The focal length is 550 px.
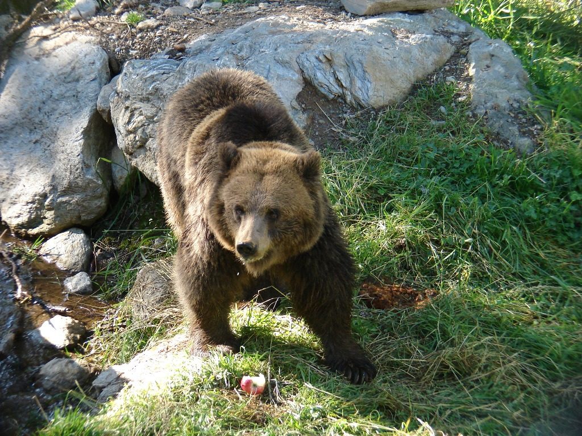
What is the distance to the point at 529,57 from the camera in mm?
6758

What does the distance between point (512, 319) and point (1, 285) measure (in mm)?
4889

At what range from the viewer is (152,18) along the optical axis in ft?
24.5

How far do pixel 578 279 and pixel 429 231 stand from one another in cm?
132

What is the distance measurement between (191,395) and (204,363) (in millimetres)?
301

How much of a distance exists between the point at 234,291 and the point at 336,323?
785 mm

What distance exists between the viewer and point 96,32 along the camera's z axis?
7.29 m

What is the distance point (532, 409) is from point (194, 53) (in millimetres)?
5205

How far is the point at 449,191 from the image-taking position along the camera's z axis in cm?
543

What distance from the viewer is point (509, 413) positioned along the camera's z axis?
354cm

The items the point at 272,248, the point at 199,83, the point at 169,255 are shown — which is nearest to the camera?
the point at 272,248

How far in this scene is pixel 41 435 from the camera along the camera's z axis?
11.0 feet

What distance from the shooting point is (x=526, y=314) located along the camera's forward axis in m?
4.43

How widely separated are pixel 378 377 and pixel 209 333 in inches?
51.6

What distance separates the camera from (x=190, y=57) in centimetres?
650

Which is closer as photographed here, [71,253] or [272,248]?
[272,248]

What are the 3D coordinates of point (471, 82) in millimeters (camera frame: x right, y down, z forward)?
(2101, -1585, 6395)

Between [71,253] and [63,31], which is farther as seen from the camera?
[63,31]

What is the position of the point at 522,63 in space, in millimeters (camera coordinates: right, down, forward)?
(2766, -1854, 6574)

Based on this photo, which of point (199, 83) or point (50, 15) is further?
point (50, 15)

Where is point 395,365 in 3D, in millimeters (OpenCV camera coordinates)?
(810, 1139, 4242)

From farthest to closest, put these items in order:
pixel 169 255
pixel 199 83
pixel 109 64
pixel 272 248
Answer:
1. pixel 109 64
2. pixel 169 255
3. pixel 199 83
4. pixel 272 248

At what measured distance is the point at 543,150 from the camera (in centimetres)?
562
